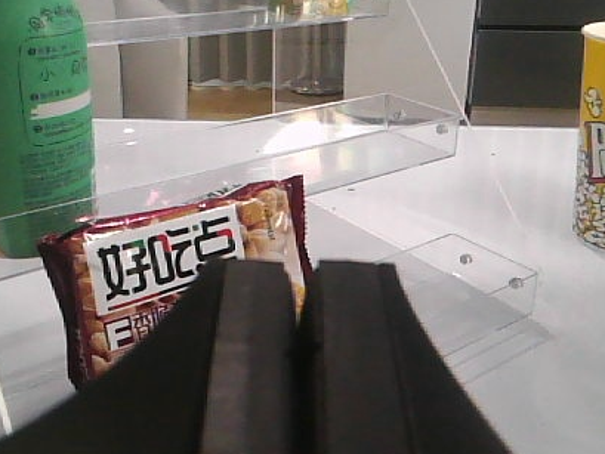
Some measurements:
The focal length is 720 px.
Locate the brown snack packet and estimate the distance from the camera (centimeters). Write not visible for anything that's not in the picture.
182,268, 35.8cm
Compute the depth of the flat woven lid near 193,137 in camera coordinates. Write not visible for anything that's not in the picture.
not visible
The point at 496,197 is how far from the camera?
Looks like 72.0cm.
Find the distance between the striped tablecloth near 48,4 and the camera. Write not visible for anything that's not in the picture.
not visible
